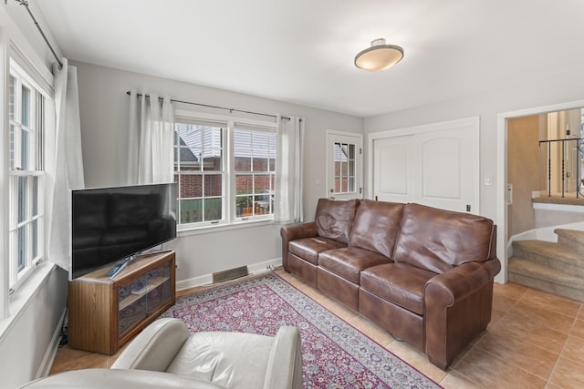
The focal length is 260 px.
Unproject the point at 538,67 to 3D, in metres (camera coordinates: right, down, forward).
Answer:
(2.52, -1.29, 2.63)

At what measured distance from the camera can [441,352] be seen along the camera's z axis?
5.75 feet

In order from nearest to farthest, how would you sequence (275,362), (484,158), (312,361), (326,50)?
(275,362), (312,361), (326,50), (484,158)

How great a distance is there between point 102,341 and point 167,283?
2.33ft

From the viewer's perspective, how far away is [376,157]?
4715mm

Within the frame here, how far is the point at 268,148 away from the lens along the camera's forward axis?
3768mm

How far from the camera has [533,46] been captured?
7.16 feet

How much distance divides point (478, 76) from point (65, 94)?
3.97 m

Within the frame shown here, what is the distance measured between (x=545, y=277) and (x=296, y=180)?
323 cm

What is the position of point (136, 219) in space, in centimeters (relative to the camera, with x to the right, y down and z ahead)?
(-139, 22, 229)

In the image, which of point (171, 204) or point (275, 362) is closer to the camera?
point (275, 362)

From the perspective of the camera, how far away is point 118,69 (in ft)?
8.70

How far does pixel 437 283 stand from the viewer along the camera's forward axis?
5.70ft

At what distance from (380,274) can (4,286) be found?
2.37 metres

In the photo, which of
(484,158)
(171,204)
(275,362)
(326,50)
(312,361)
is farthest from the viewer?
(484,158)

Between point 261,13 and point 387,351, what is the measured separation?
2.64 m

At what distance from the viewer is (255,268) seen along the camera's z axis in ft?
11.8

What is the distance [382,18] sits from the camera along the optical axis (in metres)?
1.81

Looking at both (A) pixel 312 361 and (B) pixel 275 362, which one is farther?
(A) pixel 312 361

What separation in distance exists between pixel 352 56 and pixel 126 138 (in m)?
2.41

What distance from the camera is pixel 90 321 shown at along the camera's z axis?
194 centimetres

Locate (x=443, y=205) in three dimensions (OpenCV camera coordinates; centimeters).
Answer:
(224, 16, 380)
